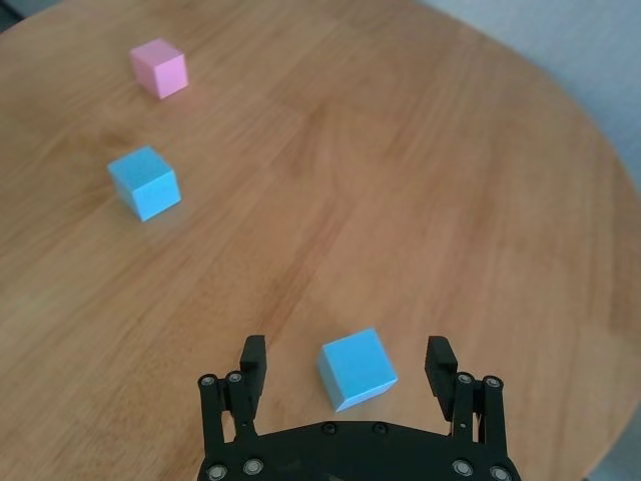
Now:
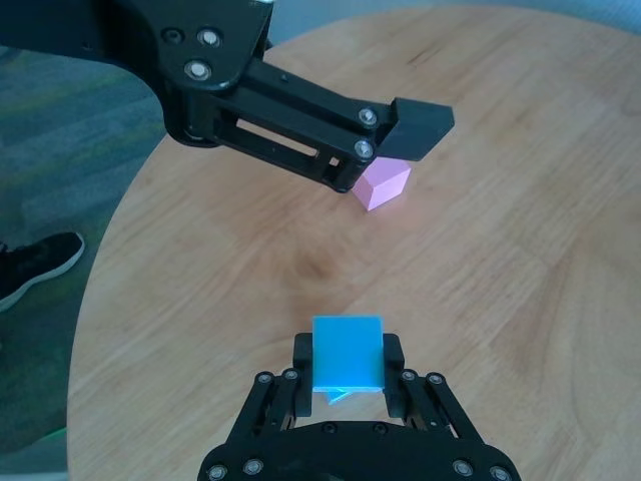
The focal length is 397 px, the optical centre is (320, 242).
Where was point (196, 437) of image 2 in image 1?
[20, 267]
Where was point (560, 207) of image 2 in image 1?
[313, 80]
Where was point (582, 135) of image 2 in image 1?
[324, 39]
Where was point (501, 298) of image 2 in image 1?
[275, 136]
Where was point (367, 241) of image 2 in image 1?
[162, 117]
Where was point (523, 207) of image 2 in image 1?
[285, 83]
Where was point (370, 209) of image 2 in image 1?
[162, 98]
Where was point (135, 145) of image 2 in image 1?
out of view
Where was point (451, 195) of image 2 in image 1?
[229, 83]
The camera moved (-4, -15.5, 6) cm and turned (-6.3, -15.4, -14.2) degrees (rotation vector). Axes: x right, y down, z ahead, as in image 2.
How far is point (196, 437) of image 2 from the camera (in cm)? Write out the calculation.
In image 1: (20, 267)
Lens distortion: small
Corrected for the turn = (20, 267) rotated by (6.3, 15.4, 14.2) degrees = (167, 171)
Parallax in y = 171 - 437 = -266 px
Pixels from centre = 171 - 242 = -71 px
Depth = (focal length * move down - pixels from centre * move ahead) / parallax = (397 * (-15.5) - (-71) * 6) / (-266) = (-6153.5 - (-426)) / (-266) = -5727.5 / (-266) = 21.5 cm
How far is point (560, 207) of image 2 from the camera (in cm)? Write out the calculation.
In image 1: (313, 80)
Lens distortion: small
Corrected for the turn = (313, 80) rotated by (6.3, 15.4, 14.2) degrees = (474, 35)
Parallax in y = 35 - 207 = -172 px
Pixels from centre = 35 - 242 = -207 px
Depth = (focal length * move down - pixels from centre * move ahead) / parallax = (397 * (-15.5) - (-207) * 6) / (-172) = (-6153.5 - (-1242)) / (-172) = -4911.5 / (-172) = 28.6 cm
